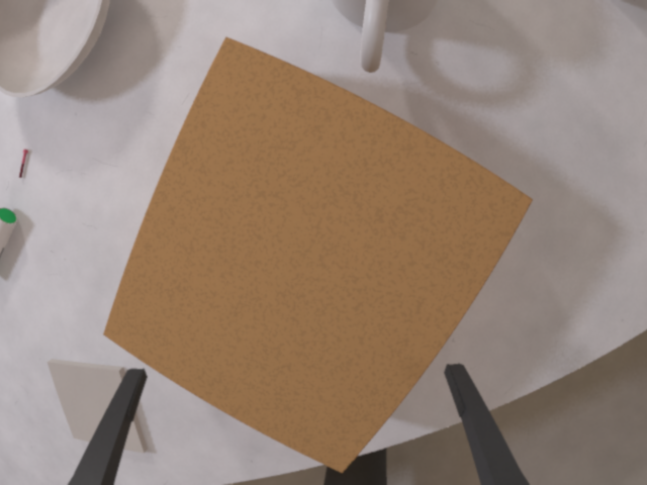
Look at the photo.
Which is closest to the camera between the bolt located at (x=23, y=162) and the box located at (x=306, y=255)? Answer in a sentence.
The box is in front.
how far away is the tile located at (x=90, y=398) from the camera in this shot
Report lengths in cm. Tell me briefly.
28.9 cm, roughly.
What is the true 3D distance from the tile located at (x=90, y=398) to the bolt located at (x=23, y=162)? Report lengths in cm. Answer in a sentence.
I'd say 20.9 cm.
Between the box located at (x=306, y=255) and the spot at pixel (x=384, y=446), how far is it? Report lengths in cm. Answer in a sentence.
It comes to 18.2 cm.
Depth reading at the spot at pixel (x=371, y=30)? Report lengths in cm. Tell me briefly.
About 16.0 cm from the camera.
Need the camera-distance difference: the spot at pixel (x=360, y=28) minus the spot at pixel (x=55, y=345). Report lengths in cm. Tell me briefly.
Close to -7.0 cm.
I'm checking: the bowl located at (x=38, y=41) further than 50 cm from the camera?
no
